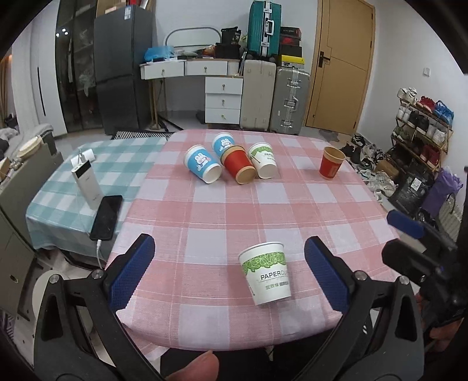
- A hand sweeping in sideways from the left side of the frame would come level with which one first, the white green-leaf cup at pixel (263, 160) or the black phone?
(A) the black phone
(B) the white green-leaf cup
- A
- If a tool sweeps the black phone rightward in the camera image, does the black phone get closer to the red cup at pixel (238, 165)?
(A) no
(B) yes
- B
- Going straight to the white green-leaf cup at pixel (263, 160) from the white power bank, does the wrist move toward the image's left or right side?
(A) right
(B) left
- A
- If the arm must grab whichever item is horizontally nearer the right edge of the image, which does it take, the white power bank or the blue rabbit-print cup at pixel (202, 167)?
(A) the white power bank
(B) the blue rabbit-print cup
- B
